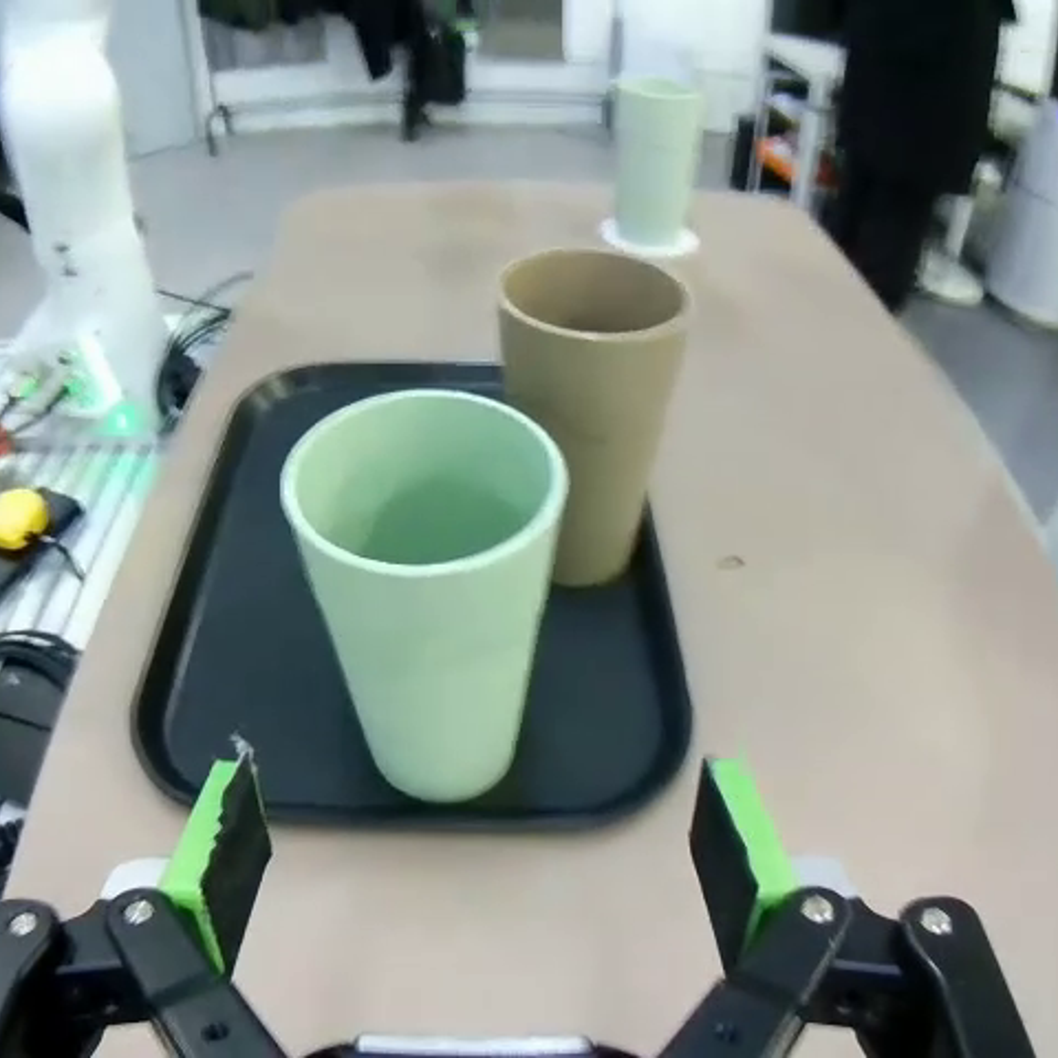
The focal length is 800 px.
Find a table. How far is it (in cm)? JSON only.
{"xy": [854, 594], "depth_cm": 42.0}
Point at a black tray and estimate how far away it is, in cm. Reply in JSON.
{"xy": [203, 662], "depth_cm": 39.3}
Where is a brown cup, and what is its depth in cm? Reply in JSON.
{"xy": [598, 397], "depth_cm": 32.4}
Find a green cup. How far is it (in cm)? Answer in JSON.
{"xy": [419, 585], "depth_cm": 21.8}
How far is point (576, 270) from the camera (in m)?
0.362
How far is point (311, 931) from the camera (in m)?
0.297
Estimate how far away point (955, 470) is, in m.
0.499
